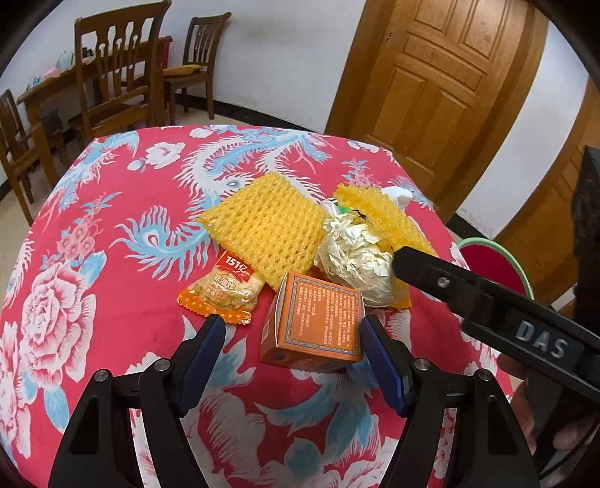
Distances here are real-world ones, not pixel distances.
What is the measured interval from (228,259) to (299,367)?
87 mm

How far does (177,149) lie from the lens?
0.883ft

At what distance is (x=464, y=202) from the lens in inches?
44.22

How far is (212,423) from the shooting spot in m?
0.11

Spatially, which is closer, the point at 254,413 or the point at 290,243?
the point at 254,413

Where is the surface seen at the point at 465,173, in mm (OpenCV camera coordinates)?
(1021, -494, 1035)

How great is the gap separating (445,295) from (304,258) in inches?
3.90

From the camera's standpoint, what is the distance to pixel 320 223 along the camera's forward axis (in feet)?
0.59

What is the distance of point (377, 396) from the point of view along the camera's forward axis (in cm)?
14.0

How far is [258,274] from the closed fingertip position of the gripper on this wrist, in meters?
0.04

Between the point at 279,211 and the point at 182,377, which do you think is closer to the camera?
the point at 182,377

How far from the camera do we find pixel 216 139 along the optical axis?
0.982 ft

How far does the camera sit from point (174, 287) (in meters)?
0.16

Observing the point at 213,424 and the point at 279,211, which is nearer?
the point at 213,424

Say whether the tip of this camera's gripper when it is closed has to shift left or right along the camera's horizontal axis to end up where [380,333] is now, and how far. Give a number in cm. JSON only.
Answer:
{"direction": "right", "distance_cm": 3.9}

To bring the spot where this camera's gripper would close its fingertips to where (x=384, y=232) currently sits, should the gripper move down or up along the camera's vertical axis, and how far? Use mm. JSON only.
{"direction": "up", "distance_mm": 49}

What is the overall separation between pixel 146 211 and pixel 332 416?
24.2 cm

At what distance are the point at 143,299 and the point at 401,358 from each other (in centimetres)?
17.1

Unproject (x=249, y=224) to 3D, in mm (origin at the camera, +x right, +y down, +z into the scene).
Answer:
(-32, -23, 161)

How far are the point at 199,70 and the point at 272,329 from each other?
1906 mm

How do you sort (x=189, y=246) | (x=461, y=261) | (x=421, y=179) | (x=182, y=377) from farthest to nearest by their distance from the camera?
(x=421, y=179) > (x=461, y=261) > (x=189, y=246) > (x=182, y=377)

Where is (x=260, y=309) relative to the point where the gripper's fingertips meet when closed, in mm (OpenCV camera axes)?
(-25, 3, 35)

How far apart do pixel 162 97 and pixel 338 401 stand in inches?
58.34

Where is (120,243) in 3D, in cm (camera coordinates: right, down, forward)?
(-15.9, -1.2, 16.8)

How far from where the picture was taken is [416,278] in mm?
108

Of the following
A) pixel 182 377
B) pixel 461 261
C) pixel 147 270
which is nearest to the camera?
pixel 182 377

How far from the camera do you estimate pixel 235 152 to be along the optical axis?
0.28 meters
